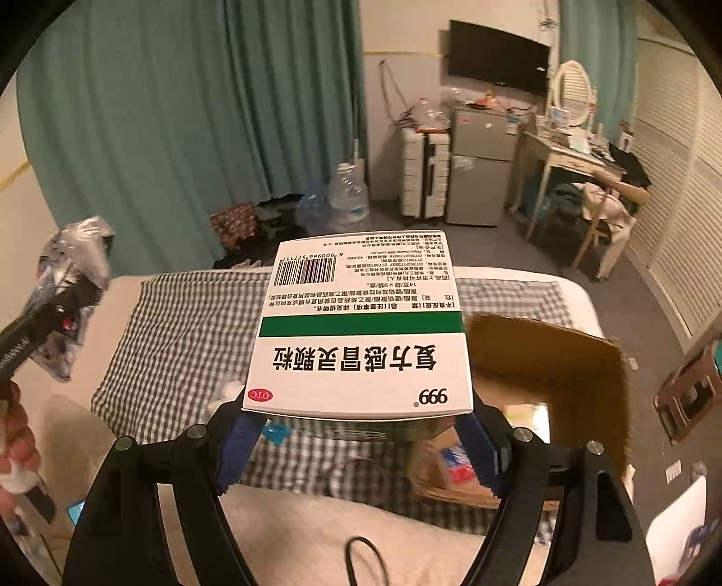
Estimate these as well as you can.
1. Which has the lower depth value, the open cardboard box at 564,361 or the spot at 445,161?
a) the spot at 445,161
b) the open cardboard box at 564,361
b) the open cardboard box at 564,361
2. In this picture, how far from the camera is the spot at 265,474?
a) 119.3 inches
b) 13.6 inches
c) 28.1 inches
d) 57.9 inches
b) 13.6 inches
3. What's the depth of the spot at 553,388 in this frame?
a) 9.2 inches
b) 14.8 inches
b) 14.8 inches
